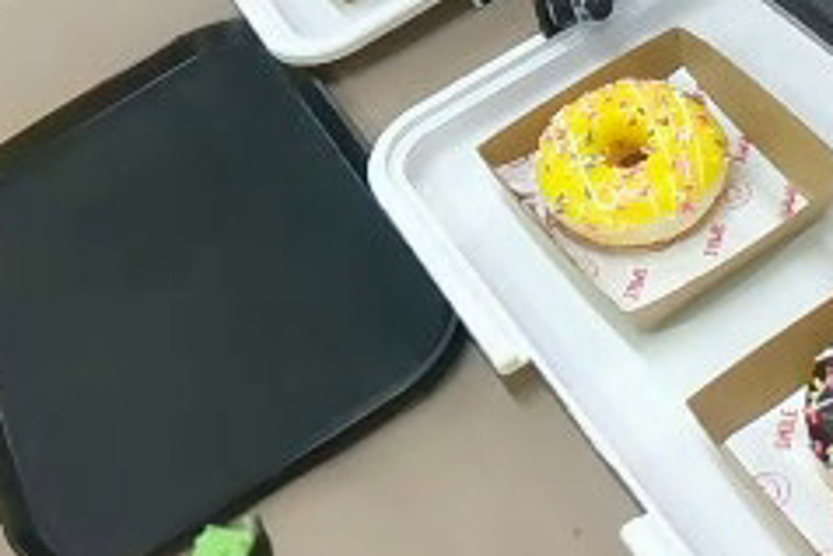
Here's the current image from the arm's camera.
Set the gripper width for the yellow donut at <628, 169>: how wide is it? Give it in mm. 92 millimetres
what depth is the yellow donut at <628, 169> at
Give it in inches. 24.3 inches
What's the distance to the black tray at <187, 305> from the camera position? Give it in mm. 657 millimetres
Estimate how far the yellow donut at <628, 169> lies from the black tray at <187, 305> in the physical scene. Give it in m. 0.249 metres
